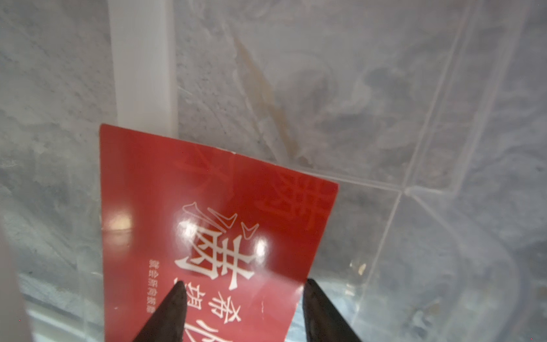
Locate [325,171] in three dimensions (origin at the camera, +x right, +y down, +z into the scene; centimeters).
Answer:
(2.0, 0.0, 9.2)

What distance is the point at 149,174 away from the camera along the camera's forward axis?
0.277 feet

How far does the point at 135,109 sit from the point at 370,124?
3.97 inches

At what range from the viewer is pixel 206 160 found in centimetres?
8.2

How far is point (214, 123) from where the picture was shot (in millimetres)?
92

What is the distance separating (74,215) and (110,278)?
0.166 feet

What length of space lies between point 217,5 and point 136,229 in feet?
0.30

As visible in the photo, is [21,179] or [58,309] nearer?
[21,179]

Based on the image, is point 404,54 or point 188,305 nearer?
point 404,54

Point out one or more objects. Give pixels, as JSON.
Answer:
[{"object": "clear drawer", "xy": [421, 165]}]

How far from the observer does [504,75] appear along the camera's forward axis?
0.08m

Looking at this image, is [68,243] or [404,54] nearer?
[404,54]

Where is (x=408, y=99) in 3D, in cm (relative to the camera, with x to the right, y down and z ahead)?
(4.6, -2.3, 8.2)

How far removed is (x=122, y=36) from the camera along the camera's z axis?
8.7cm

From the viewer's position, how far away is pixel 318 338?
82 mm

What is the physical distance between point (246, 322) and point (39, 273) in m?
0.16

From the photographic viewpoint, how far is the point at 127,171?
0.08 metres

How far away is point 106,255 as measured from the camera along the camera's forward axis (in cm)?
9.5
